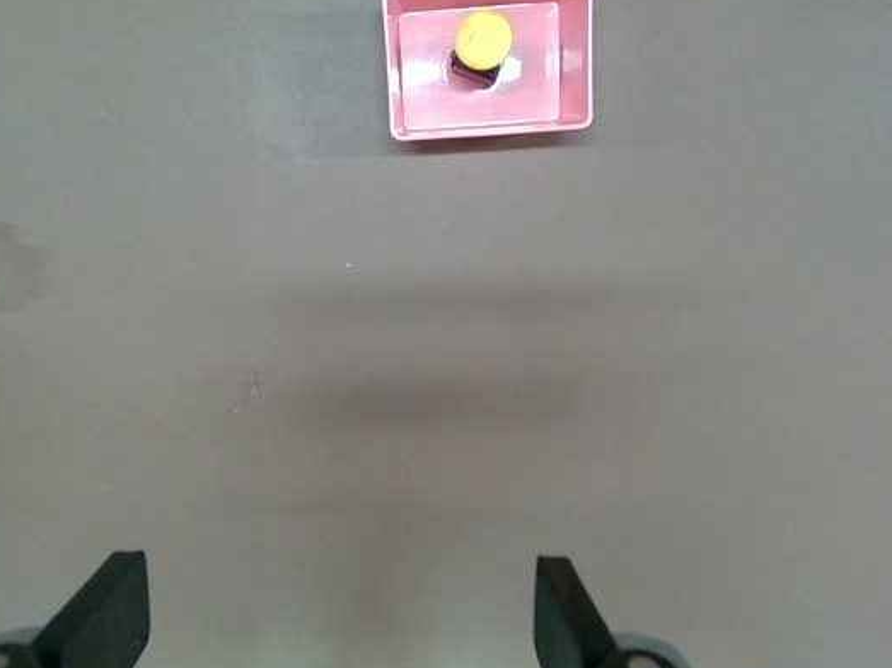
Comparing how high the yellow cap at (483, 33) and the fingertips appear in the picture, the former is higher.
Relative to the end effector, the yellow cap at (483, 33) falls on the right.
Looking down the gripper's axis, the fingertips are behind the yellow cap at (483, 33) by 30.7 cm.
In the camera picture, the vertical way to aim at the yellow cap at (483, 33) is up.
